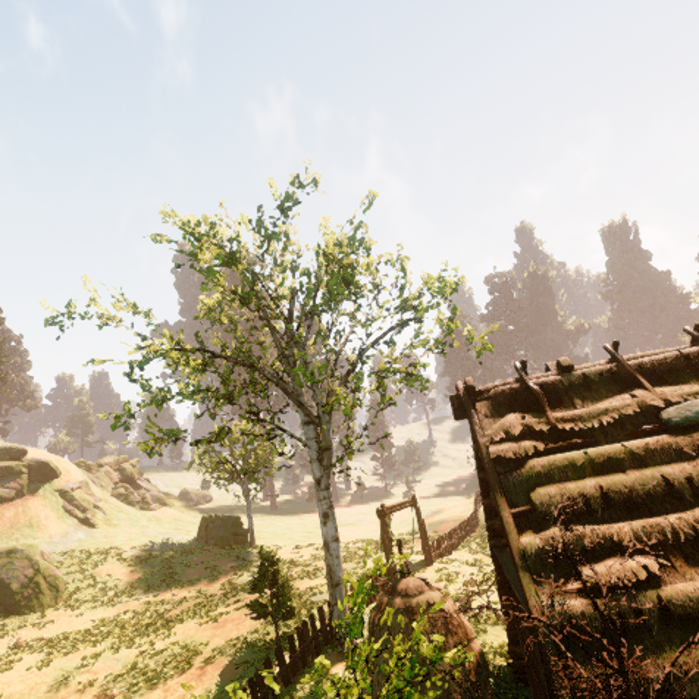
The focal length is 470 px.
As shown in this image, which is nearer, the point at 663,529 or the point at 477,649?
the point at 663,529

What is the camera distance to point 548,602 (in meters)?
6.22

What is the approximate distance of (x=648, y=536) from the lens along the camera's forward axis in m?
6.63

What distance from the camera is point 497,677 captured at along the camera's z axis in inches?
482

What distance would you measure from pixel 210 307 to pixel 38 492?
27.7 metres

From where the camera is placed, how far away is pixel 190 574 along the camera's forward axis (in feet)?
99.4

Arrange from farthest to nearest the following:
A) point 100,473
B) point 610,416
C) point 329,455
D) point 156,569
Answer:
point 100,473, point 156,569, point 329,455, point 610,416

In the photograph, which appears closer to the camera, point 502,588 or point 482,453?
point 482,453

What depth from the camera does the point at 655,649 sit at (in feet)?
18.0

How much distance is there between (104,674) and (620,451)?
20608mm

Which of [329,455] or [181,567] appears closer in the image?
[329,455]

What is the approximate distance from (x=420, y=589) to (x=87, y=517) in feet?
117

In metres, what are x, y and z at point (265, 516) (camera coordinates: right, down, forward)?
(-10.35, 20.82, 57.02)

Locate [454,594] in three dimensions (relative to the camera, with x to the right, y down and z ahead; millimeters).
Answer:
(4303, 10056, 18432)

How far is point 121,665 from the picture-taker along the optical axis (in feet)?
60.0

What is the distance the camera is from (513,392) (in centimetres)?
1000

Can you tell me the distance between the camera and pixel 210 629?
2031 cm

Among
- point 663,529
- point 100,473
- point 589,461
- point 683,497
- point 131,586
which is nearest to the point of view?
point 663,529

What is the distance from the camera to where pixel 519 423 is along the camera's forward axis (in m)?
9.15

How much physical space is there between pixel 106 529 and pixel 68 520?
2.90m

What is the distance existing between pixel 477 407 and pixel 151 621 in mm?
21301

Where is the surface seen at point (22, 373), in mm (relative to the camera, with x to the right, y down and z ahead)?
(-48382, 3998, 71099)

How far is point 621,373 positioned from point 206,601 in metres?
24.2
